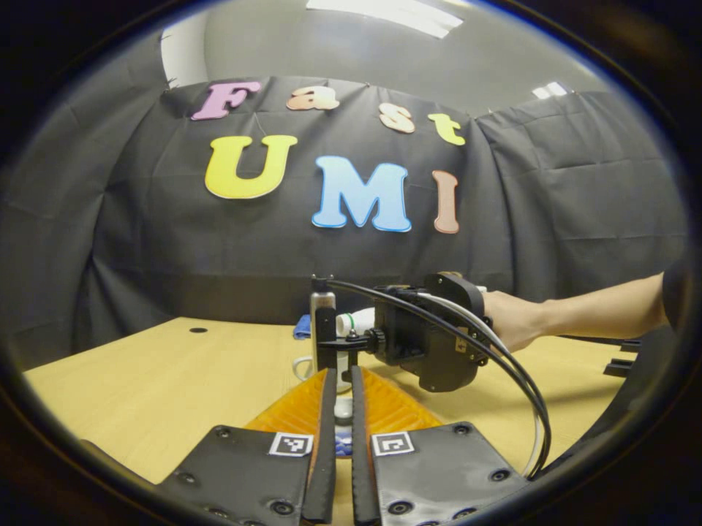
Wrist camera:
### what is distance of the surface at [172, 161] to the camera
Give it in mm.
Roughly 700 millimetres

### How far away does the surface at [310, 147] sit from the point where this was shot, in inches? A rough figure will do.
Roughly 33 inches

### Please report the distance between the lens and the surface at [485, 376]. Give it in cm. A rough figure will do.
Roughly 36 centimetres

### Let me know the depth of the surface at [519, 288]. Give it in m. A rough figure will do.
Roughly 0.85 metres

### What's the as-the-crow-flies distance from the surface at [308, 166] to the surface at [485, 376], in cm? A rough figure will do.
Roughly 94 centimetres

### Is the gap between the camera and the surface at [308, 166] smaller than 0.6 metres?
Nope

